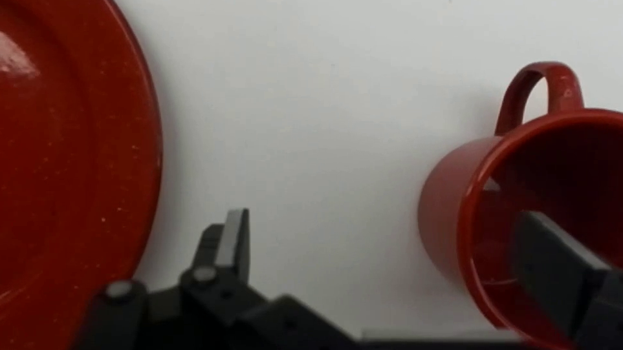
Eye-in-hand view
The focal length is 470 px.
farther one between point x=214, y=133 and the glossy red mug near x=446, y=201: point x=214, y=133
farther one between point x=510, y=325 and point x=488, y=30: point x=488, y=30
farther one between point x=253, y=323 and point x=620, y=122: point x=620, y=122
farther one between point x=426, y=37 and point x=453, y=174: point x=426, y=37
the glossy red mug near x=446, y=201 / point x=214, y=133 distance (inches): 4.9
